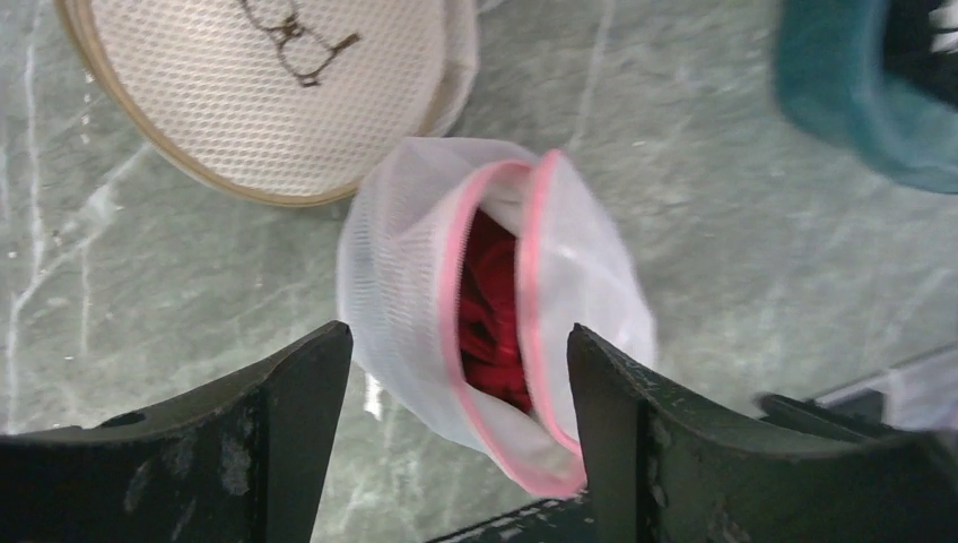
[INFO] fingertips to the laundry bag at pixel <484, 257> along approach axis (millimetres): 69
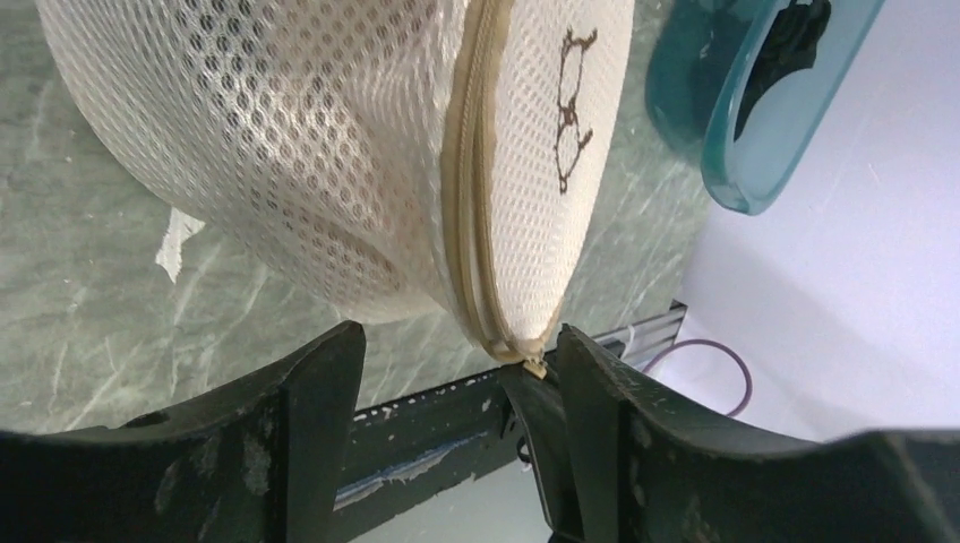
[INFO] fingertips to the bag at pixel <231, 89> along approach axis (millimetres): 28
